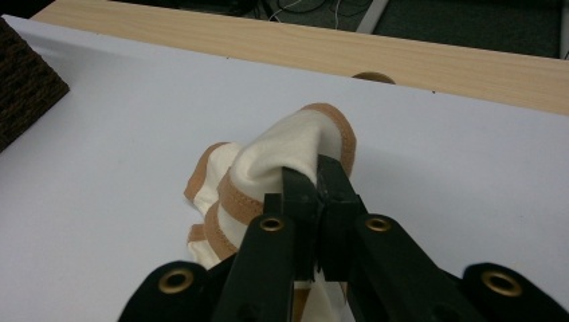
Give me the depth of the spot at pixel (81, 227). ~215mm
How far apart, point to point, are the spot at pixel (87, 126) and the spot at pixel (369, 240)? ~298mm
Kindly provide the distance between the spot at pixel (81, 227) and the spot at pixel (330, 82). ~232mm
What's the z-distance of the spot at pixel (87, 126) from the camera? ~276mm
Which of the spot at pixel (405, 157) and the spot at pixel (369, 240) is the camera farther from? The spot at pixel (405, 157)
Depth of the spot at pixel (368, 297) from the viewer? ~69mm
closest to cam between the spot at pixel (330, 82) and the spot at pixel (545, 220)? The spot at pixel (545, 220)
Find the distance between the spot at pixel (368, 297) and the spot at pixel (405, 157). ~159mm
